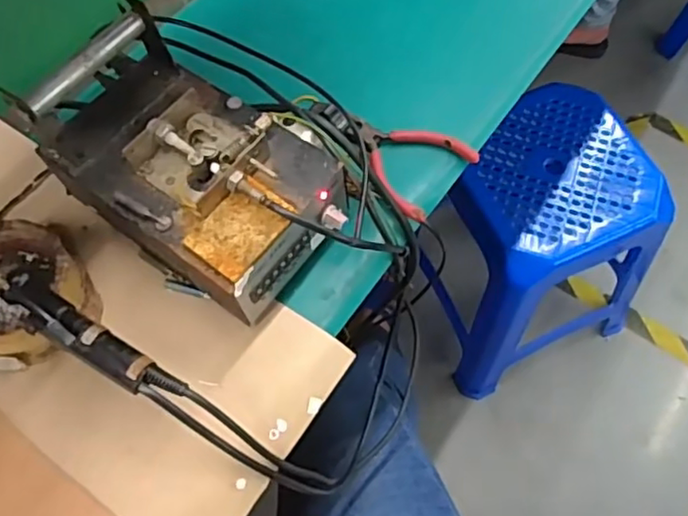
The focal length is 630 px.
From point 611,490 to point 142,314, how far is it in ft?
3.176

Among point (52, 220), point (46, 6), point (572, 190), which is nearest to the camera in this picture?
point (52, 220)

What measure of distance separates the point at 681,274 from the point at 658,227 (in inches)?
18.05

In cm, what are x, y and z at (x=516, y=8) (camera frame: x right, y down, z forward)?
(16.1, -23.2, 56.2)

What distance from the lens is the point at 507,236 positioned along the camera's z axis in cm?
80.6

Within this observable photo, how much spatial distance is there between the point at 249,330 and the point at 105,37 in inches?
8.41

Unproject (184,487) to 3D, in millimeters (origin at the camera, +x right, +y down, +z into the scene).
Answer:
(-96, 139, 407)

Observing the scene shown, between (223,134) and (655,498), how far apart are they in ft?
3.376

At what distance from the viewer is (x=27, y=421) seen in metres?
0.428

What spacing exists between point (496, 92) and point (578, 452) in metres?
0.836

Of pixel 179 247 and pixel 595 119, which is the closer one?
pixel 179 247

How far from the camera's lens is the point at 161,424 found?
16.72 inches

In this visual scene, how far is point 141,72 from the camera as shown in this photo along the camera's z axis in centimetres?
46.0

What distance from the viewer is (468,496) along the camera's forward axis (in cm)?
110.9

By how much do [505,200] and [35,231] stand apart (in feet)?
1.880

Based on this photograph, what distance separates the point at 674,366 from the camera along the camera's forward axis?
3.703 ft

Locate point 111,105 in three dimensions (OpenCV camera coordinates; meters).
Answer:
(-0.162, -0.109, 0.452)

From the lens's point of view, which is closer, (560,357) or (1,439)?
(1,439)

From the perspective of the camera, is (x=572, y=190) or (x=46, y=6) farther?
(x=572, y=190)

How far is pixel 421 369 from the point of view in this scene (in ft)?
3.845

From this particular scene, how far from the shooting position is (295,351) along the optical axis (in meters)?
0.436

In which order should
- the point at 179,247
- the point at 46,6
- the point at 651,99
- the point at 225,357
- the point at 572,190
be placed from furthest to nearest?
the point at 651,99
the point at 572,190
the point at 46,6
the point at 225,357
the point at 179,247

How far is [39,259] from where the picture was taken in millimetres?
476
